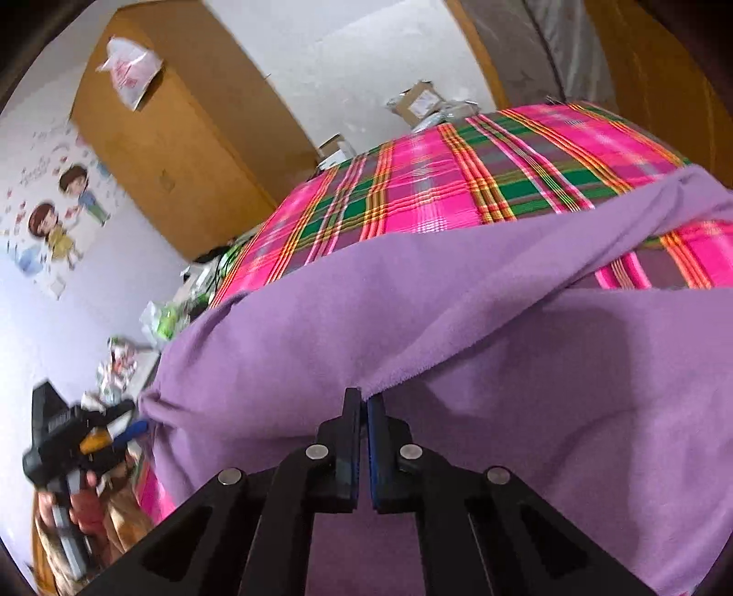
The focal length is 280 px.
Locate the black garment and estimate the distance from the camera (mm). not in this picture
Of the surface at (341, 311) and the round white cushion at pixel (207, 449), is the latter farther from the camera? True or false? round white cushion not visible
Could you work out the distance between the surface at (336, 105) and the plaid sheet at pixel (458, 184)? around 1252 mm
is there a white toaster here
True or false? false
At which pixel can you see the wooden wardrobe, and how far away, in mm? (174, 151), 820 mm
